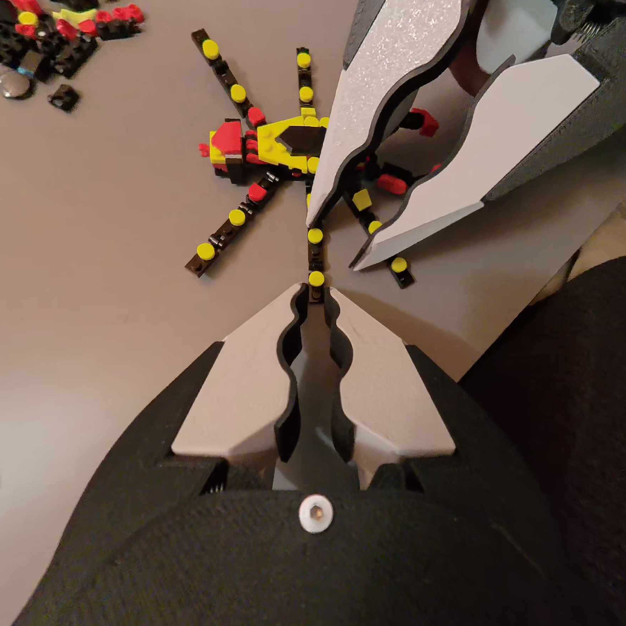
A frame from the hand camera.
Measured in 3D, the distance from the surface at x=91, y=448 to the grey counter at x=91, y=329 is 0.05 meters.
From where the picture was taken, the grey counter at x=91, y=329 is about 0.14 meters away.
The surface at x=206, y=92 has a depth from the camera of 0.17 meters.
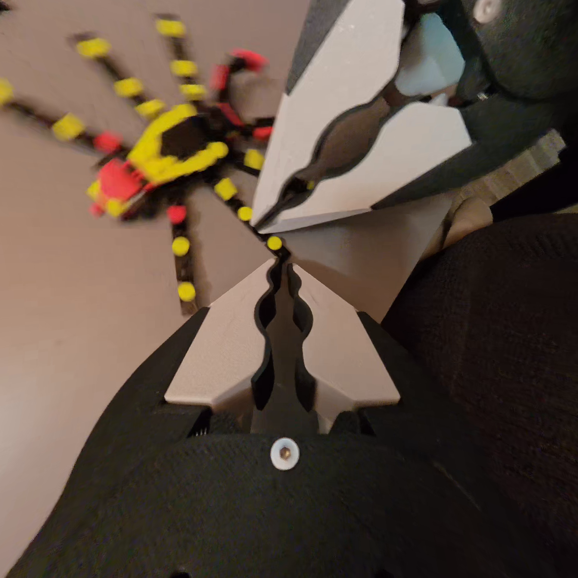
Measured in 3D, the distance from the lego spider at x=175, y=147 to the plain grey-brown desk at x=78, y=297 is 0.09 meters.
From where the picture was taken, the surface at x=12, y=2 is about 0.12 meters away.
The plain grey-brown desk at x=78, y=297 has a depth from the camera of 0.12 meters.
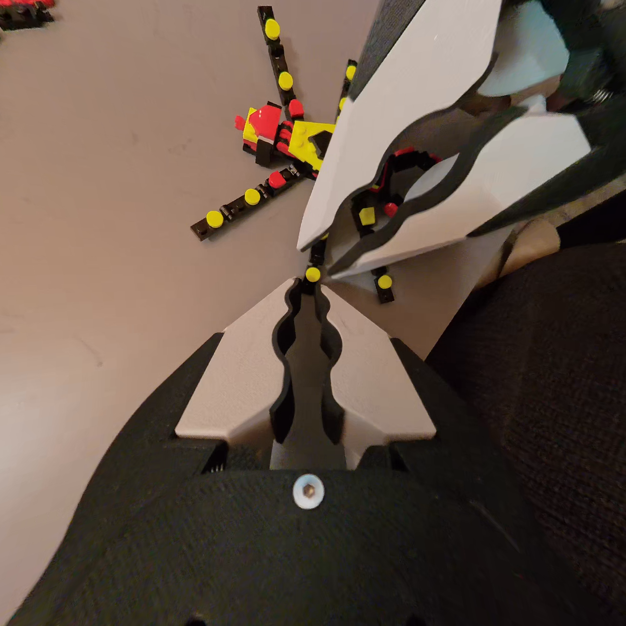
Measured in 3D, the distance from the surface at x=431, y=373 to the surface at x=317, y=270 is 0.09 meters.
From where the picture was taken, the black leg at x=314, y=268 is about 0.15 meters away.
The surface at x=617, y=512 has a depth from the camera of 0.11 meters.
